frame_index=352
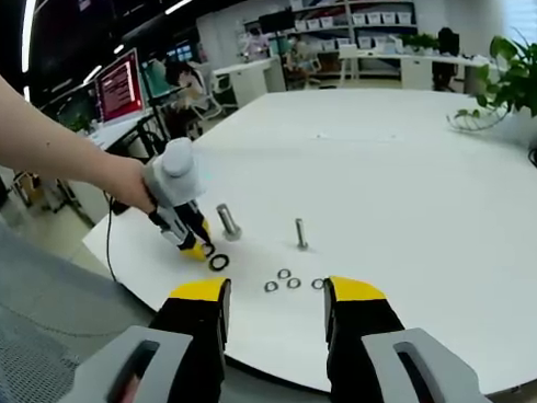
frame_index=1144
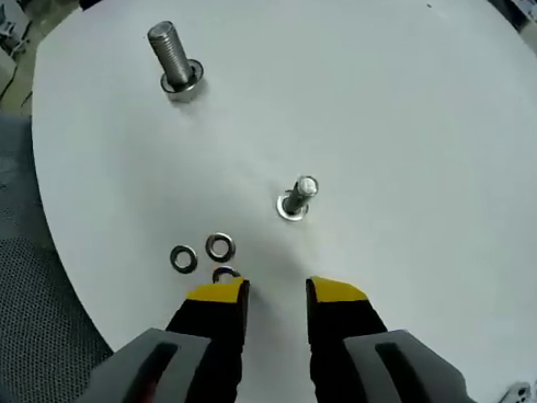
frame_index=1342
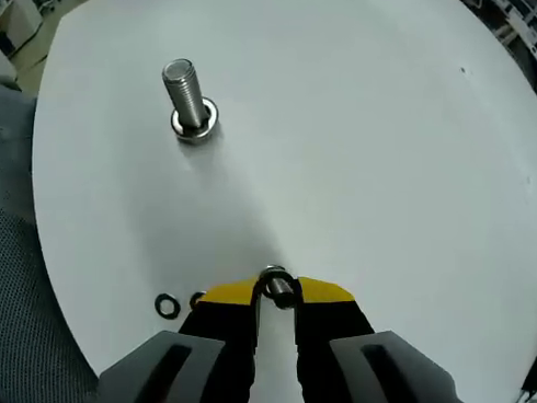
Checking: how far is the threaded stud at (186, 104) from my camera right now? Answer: About 12.6 cm.
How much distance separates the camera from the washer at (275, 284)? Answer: About 12.8 cm.
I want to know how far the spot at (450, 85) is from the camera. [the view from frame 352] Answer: About 270.1 cm.
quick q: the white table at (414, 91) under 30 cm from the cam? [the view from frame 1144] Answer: Yes.
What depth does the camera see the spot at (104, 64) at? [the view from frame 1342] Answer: About 17.6 cm.
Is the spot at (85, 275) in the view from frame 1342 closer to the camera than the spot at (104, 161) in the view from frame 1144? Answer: Yes.
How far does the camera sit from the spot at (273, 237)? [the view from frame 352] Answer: About 38.5 cm.
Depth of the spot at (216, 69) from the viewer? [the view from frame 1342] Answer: About 18.2 cm.
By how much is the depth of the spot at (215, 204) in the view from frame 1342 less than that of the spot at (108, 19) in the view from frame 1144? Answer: 3.8 cm.
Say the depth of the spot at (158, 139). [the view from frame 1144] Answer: About 15.8 cm.
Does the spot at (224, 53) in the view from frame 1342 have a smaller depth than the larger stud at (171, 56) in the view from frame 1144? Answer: No.
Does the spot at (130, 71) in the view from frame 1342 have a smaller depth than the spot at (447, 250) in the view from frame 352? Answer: Yes.
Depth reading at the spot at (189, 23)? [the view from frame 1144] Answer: About 18.4 cm.
